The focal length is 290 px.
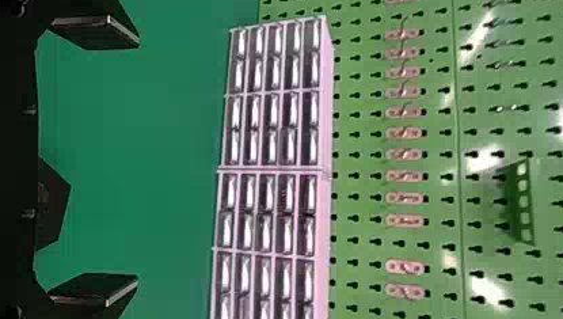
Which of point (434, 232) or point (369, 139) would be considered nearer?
point (434, 232)

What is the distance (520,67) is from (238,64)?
610 mm

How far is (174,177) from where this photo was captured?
1.647 feet

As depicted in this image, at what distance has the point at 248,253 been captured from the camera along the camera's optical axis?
57.8 cm

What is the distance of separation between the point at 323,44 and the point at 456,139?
14.08 inches

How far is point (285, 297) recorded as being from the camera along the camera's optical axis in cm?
54.6

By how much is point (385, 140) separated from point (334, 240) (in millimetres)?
266

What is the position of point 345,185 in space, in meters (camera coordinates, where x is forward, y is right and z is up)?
(0.695, 0.151, -0.062)

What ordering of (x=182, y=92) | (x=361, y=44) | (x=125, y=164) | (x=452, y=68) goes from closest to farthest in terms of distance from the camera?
(x=125, y=164) → (x=182, y=92) → (x=452, y=68) → (x=361, y=44)

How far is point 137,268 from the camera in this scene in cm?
42.5

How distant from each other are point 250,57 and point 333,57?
21.3 centimetres

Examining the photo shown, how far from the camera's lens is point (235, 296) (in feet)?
1.88

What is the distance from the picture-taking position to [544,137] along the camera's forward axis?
0.59m

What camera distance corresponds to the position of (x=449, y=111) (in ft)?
2.16

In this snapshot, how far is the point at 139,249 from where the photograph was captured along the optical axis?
0.43 m

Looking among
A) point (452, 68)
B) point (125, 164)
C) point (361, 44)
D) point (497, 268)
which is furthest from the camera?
point (361, 44)

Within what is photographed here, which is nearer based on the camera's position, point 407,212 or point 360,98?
point 407,212

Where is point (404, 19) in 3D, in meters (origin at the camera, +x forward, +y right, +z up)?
(0.715, 0.303, 0.343)

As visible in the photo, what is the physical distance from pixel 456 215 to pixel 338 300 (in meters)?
0.32

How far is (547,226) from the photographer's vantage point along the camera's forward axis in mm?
558

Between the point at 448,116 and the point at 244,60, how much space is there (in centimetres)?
47.1

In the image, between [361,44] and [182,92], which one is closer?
[182,92]

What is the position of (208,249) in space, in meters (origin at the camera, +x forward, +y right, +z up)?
(0.590, -0.148, -0.181)
